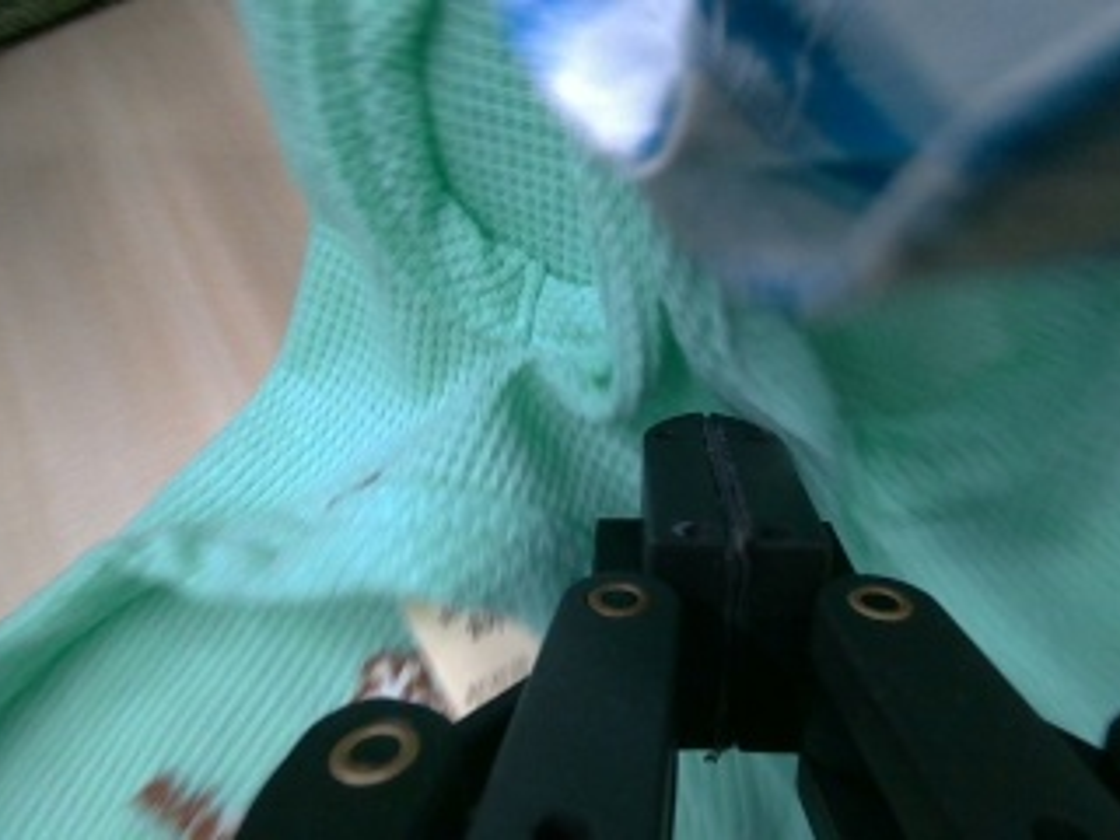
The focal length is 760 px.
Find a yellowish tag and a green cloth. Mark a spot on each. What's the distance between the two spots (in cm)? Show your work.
Yellowish tag: at (477, 649), depth ≈ 9.4 cm
Green cloth: at (992, 411), depth ≈ 10.9 cm
Offset in the image plane ≈ 7.7 cm
Depth offset = 10.9 − 9.4 = 1.5 cm
Distance = √(offset in the image plane² + depth offset²) = √(7.7² + 1.5²) = 7.8 cm
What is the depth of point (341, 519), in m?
0.099
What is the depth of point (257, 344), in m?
0.153
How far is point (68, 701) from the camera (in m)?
0.098
